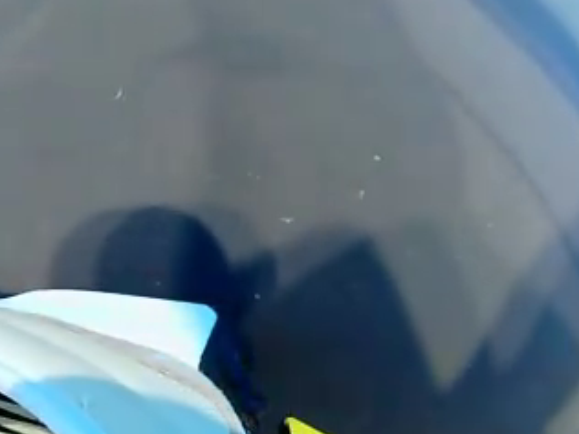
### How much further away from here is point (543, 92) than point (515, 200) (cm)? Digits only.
3.0

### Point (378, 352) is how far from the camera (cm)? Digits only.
15.7

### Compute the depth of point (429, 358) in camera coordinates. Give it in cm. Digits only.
16.3

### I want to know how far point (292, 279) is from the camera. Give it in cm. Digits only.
15.4

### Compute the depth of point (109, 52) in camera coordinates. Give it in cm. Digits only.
15.4

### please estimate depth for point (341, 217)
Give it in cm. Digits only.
16.4

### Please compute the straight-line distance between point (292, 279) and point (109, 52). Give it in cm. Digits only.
13.2

